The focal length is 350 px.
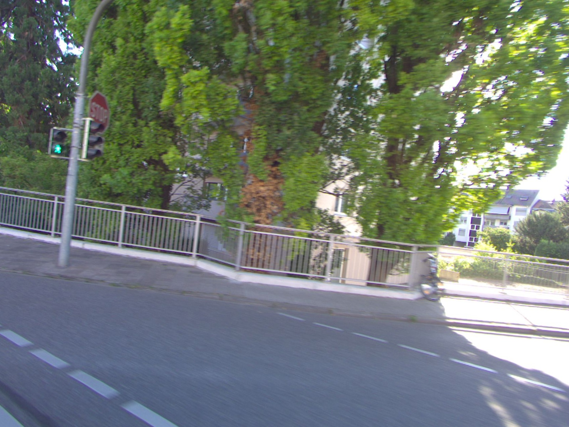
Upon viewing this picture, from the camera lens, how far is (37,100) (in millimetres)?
22444

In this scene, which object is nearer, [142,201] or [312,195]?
[312,195]

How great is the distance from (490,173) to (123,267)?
11.1 meters

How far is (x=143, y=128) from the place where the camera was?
941 centimetres

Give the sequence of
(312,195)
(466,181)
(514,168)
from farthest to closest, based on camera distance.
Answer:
(466,181) > (514,168) > (312,195)

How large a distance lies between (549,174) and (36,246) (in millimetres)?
13381

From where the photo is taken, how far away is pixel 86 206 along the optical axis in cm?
1091

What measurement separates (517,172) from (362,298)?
5.81 meters

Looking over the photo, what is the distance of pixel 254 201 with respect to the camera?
29.2 ft

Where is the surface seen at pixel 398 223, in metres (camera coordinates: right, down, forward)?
(2.89, 0.24, 9.00)

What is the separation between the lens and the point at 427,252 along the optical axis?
9.72m

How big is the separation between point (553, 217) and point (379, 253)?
2150 inches

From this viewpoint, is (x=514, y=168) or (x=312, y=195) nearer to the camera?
(x=312, y=195)

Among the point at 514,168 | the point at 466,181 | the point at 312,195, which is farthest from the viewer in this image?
the point at 466,181

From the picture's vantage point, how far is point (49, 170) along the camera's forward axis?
43.4ft

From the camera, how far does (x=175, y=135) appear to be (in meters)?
11.4

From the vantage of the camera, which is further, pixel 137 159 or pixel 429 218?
pixel 137 159

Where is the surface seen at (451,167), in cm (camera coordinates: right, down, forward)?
(511, -134, 1094)

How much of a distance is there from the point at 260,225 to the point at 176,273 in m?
2.26

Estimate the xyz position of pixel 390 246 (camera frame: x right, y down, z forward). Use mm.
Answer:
(2681, 802, 8958)

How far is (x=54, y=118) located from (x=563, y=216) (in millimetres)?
62849

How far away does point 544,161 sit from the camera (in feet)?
30.7

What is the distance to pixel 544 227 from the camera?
162 feet
